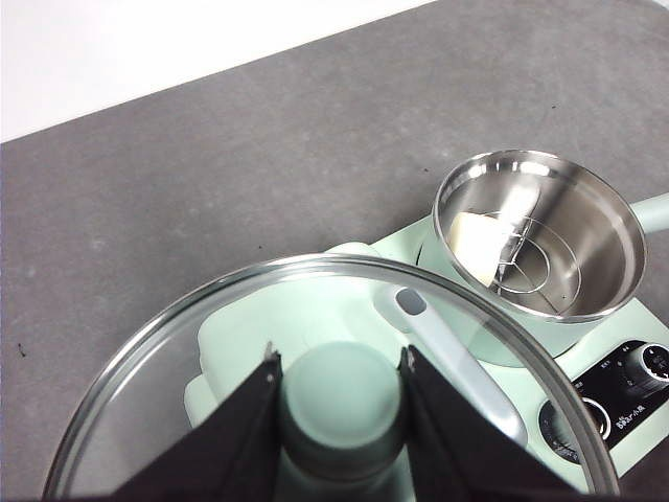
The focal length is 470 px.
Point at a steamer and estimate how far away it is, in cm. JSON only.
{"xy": [538, 235], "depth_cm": 42.3}
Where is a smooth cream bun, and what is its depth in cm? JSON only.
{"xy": [476, 244], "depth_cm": 38.1}
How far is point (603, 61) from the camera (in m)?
0.71
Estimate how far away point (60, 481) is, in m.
0.13
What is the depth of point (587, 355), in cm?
39.8
